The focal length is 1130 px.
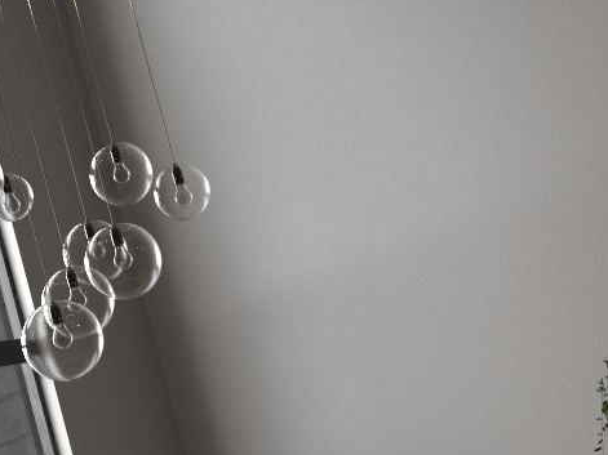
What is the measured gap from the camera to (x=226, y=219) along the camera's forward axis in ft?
25.5

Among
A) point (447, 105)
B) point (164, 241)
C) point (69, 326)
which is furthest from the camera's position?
point (164, 241)

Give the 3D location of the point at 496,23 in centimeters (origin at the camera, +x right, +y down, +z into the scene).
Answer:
(100, -105, 626)

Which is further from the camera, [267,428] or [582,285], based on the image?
[267,428]

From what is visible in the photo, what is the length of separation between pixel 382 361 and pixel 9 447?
268cm

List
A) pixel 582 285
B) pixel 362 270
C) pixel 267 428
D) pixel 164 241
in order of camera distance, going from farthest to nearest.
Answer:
pixel 164 241 > pixel 267 428 > pixel 362 270 > pixel 582 285

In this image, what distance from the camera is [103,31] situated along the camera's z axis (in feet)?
28.2

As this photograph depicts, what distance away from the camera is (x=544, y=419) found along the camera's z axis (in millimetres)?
6113

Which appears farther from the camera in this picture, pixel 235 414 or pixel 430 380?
pixel 235 414

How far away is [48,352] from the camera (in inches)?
125

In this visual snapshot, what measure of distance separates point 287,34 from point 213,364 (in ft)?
7.52

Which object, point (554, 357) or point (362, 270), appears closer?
point (554, 357)

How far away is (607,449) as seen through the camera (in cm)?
586

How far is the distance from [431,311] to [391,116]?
1149 millimetres

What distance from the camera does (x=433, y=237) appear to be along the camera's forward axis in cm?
659

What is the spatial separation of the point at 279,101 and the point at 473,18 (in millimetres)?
1499

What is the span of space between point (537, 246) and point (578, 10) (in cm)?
118

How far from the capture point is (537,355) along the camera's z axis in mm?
6131

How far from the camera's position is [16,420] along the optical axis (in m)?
7.66

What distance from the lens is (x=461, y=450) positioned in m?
6.49

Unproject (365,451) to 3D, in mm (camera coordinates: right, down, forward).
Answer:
(393, 1400, 6995)

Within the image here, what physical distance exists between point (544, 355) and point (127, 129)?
3.77 metres

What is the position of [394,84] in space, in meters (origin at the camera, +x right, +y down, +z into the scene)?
(0.51, -0.80, 6.75)
